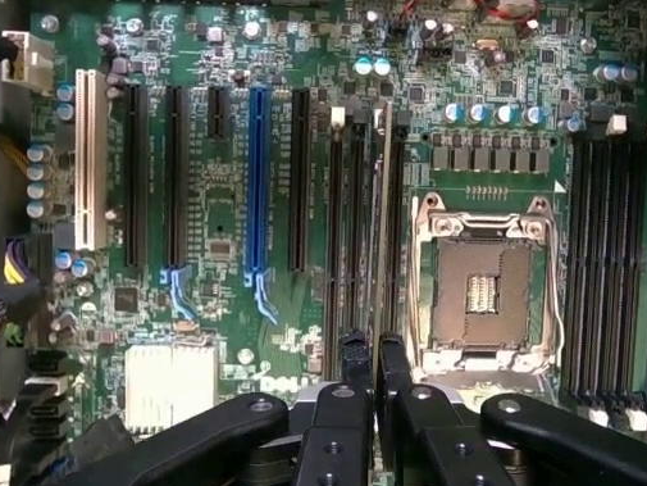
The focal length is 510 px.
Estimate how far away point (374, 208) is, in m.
0.255
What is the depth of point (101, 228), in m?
0.245
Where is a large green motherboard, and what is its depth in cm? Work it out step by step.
Position in the image: (219, 63)
Endpoints: (34, 221), (572, 184)
Apparent span = √((572 − 34)² + (221 − 184)²) = 539 px
True span ≈ 27.3 cm
Depth = focal length × true span / apparent span = 510 × 27.3 / 539 = 25.8 cm
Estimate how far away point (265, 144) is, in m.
0.247
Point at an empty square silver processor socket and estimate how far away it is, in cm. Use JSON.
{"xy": [482, 289], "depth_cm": 25.8}
